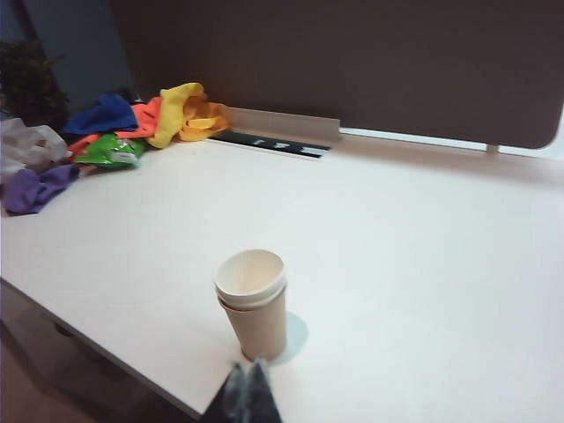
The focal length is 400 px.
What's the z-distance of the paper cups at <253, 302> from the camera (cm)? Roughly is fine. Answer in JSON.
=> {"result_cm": 40}
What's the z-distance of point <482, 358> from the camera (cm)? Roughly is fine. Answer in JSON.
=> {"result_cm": 43}
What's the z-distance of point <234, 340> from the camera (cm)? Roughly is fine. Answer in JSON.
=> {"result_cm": 49}
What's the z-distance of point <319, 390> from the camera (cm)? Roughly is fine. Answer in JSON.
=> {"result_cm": 42}
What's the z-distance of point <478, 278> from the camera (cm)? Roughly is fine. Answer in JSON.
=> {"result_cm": 53}
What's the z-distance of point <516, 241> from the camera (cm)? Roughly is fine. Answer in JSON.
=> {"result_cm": 58}
